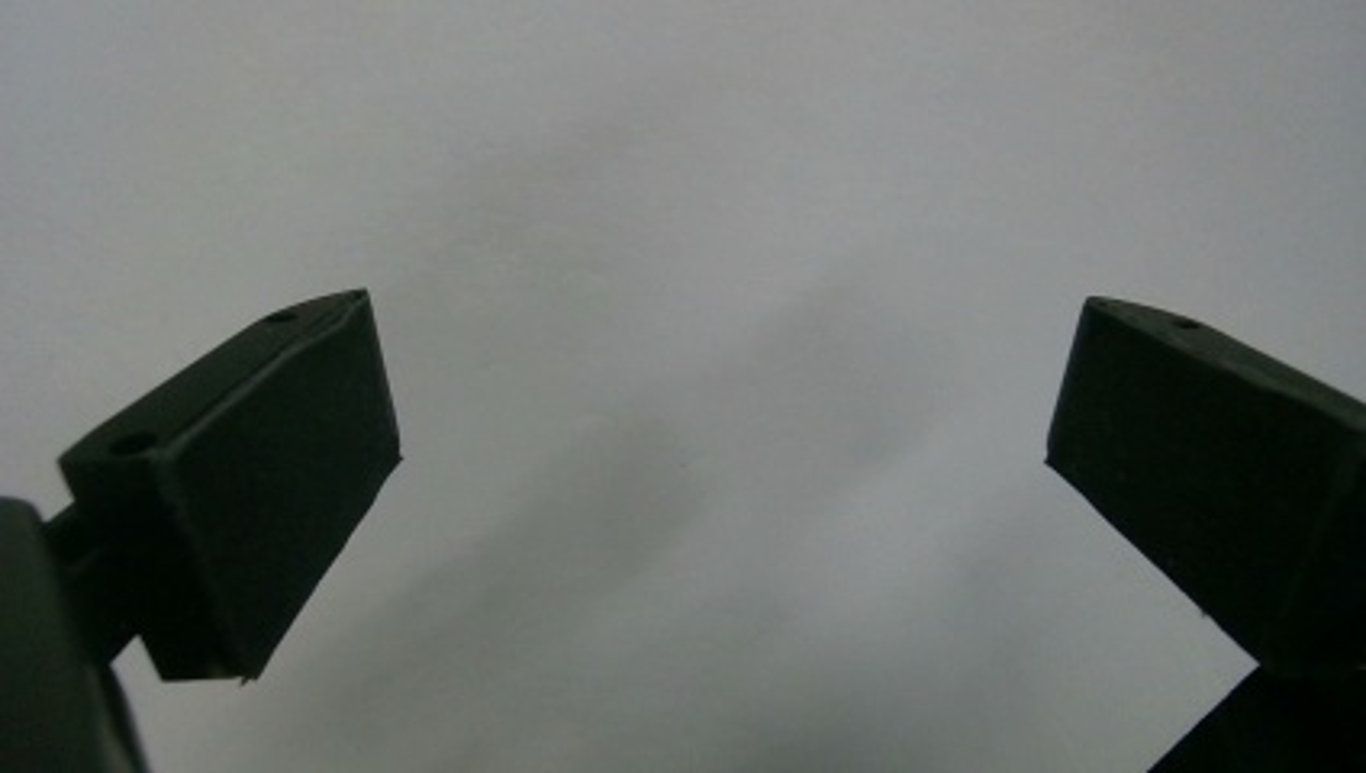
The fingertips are 48 millimetres off the table.
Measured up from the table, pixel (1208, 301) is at 0 millimetres.
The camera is 148 millimetres above the table.
